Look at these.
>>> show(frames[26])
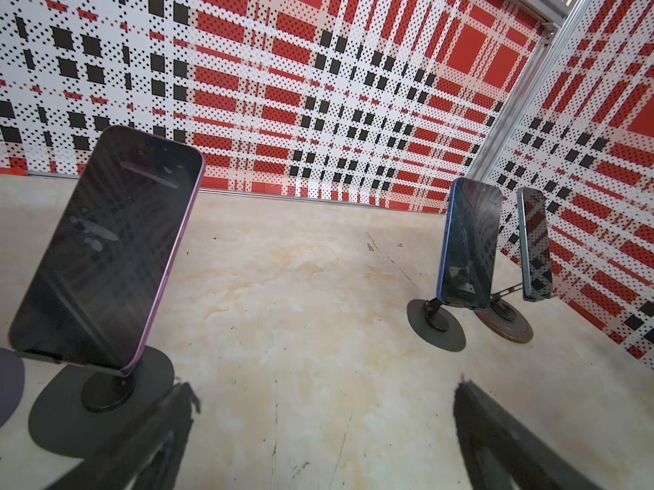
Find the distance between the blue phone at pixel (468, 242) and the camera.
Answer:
~34cm.
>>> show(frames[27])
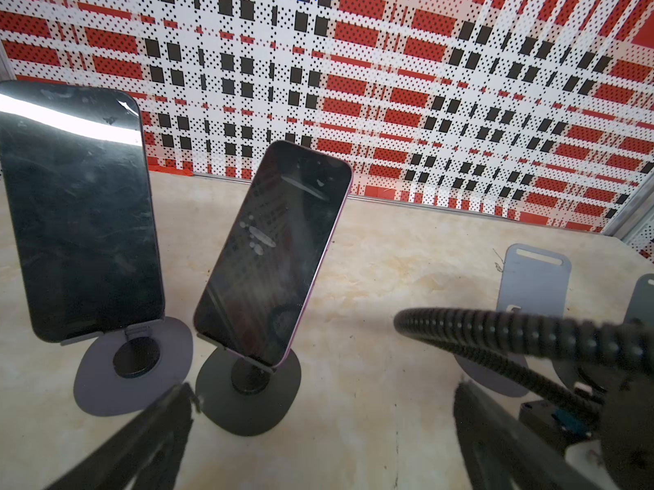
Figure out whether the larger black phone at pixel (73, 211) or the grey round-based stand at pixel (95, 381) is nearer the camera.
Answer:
The larger black phone.
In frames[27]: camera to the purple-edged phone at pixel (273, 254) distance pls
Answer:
~20cm.
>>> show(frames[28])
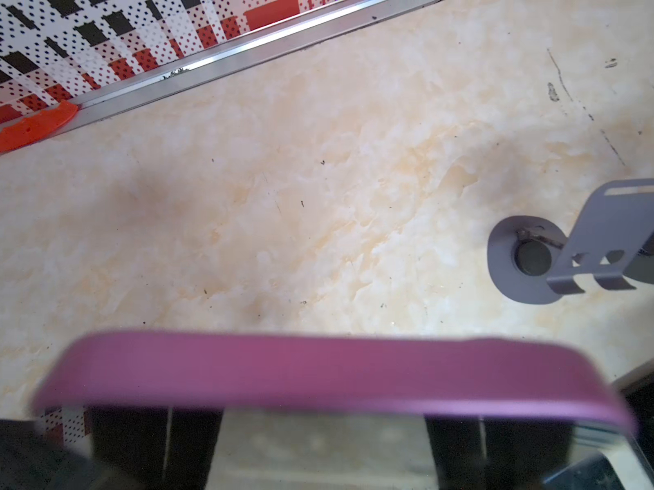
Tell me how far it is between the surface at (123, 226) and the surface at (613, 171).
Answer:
~52cm.
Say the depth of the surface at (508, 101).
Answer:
~31cm.
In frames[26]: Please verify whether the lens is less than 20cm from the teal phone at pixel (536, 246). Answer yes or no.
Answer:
No.
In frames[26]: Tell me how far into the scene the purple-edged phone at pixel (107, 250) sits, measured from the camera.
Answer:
~18cm.
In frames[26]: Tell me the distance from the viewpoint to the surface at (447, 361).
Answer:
~34cm.
